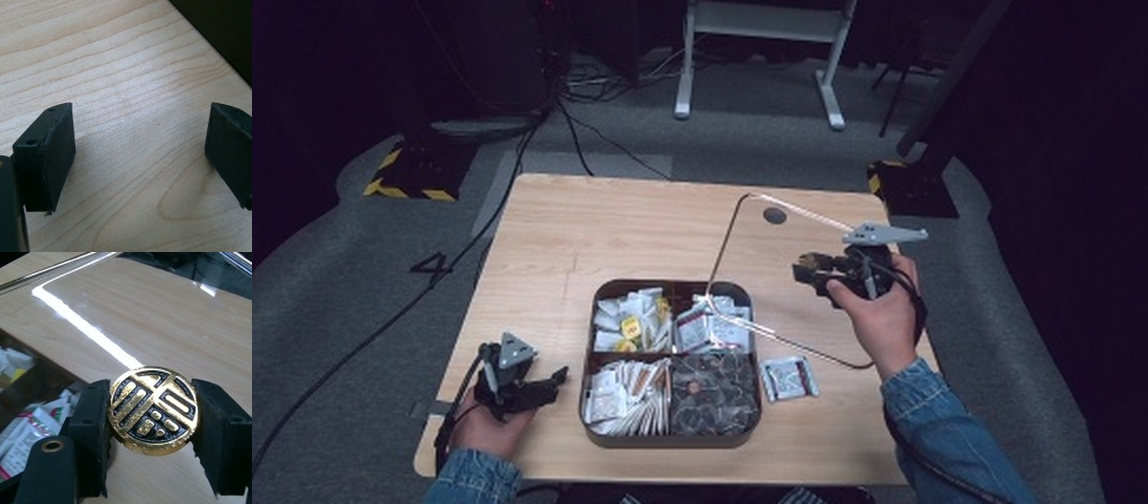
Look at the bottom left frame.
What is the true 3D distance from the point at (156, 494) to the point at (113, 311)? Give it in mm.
286
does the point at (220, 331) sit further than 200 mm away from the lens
Yes.
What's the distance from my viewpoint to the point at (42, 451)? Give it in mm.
65
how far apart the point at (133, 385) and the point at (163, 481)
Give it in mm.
187
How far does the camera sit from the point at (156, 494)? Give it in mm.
245
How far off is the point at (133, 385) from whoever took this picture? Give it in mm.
97
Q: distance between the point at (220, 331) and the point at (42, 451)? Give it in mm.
361
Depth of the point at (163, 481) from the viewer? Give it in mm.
253
